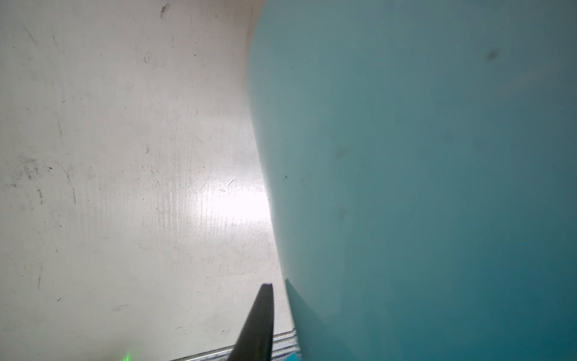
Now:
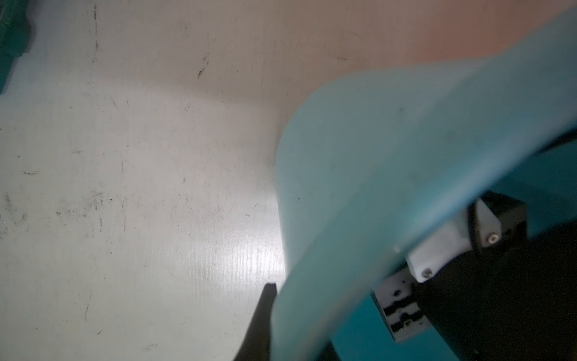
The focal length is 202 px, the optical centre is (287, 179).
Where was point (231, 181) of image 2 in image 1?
[205, 154]
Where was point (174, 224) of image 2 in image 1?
[138, 198]
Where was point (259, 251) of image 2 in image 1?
[234, 224]
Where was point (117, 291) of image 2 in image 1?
[75, 263]
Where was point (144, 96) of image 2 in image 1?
[80, 33]
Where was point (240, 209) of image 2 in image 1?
[215, 184]
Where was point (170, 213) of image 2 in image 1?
[132, 185]
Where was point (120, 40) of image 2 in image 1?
out of view
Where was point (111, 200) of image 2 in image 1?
[50, 169]
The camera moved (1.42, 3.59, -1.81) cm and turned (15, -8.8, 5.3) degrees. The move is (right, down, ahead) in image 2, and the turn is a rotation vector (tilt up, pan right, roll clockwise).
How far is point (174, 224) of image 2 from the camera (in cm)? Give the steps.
In image 1: (138, 198)
Lens distortion: small
With the camera's turn undone = (138, 198) rotated by (-15, 8.8, -5.3) degrees = (178, 262)
Shift in y = 262 − 224 = 38 px
Pixels from centre = 262 − 179 = 83 px
Depth = (focal length × move down − pixels from centre × move ahead) ÷ shift = (202 × 3.59 − 83 × (-1.81)) ÷ 38 = (725.18 − (-150.23)) ÷ 38 = 875.41 ÷ 38 = 23.0 cm
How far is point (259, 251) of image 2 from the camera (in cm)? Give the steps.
In image 1: (234, 224)
Lens distortion: small
With the camera's turn undone = (234, 224) rotated by (-15, 8.8, -5.3) degrees = (270, 286)
Shift in y = 286 − 251 = 35 px
Pixels from centre = 286 − 179 = 107 px
Depth = (focal length × move down − pixels from centre × move ahead) ÷ shift = (202 × 3.59 − 107 × (-1.81)) ÷ 35 = (725.18 − (-193.67)) ÷ 35 = 918.85 ÷ 35 = 26.3 cm
